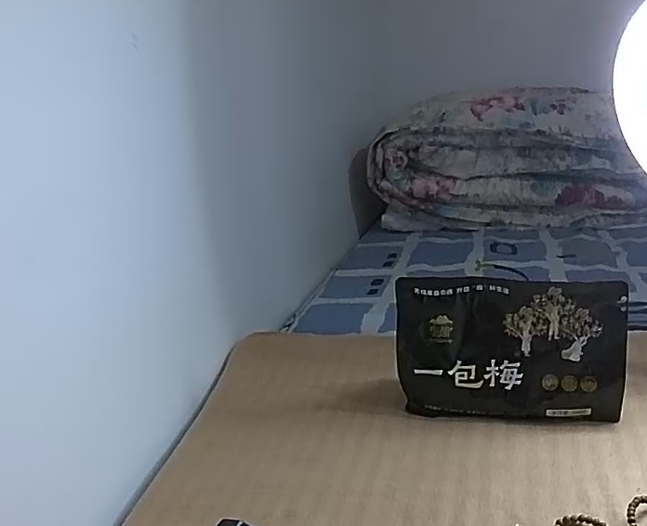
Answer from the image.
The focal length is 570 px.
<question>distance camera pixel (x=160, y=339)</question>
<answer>It's roughly 622 millimetres from the lens.</answer>
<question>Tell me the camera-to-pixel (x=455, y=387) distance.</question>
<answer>The camera is 566 millimetres from pixel (x=455, y=387).</answer>
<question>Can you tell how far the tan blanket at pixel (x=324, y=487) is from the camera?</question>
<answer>It's roughly 496 millimetres from the lens.</answer>
